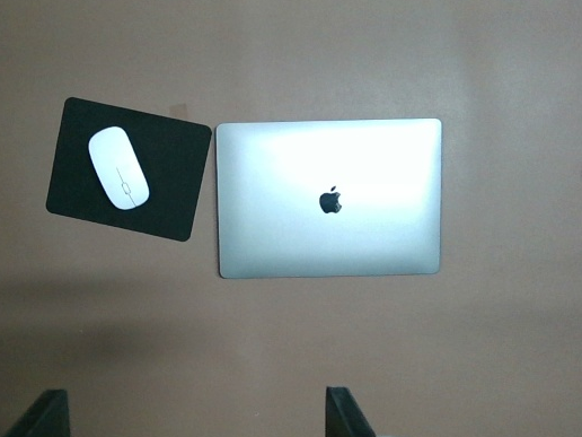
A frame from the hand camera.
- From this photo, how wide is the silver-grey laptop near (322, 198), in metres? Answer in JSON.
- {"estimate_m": 0.207}
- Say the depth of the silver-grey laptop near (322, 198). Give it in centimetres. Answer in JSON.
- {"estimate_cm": 59.4}
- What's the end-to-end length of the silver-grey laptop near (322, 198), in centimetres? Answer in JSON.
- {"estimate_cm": 30.2}
